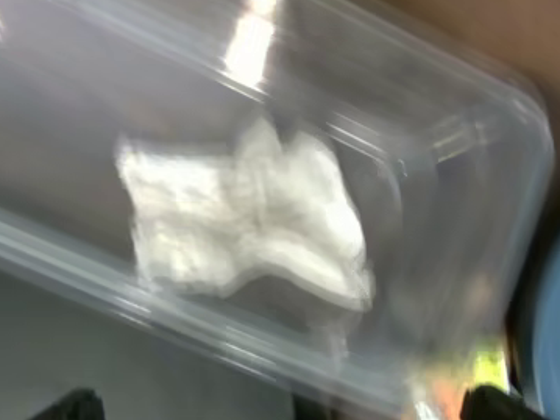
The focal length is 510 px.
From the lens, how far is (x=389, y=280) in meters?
0.282

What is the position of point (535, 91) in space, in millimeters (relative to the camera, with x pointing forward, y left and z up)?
(318, -159, 74)

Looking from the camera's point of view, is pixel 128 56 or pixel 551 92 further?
pixel 551 92

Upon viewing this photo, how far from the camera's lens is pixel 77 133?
0.881ft

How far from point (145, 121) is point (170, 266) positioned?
79 millimetres

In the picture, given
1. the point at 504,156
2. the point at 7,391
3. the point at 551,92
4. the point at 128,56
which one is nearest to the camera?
the point at 504,156

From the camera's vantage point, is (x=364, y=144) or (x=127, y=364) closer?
(x=127, y=364)

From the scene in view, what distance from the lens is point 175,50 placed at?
0.282 metres

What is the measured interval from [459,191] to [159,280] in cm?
16.1

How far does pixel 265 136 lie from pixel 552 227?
18.3cm

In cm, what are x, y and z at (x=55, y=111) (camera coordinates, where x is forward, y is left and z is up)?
(26.8, 11.8, 5.2)

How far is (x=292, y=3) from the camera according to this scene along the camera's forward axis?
30.0 centimetres

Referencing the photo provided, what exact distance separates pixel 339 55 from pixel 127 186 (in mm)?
143

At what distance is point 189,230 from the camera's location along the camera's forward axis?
0.889ft

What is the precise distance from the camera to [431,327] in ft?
0.924

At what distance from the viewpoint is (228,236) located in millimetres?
273

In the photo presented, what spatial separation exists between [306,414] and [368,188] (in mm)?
129

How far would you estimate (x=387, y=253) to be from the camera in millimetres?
284

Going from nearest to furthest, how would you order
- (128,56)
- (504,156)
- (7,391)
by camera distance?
1. (504,156)
2. (7,391)
3. (128,56)

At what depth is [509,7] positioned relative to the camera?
324mm

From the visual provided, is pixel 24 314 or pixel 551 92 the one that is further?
pixel 551 92

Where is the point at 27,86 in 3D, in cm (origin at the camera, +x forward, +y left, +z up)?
(26.8, 13.3, 6.5)

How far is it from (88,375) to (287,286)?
11.3cm
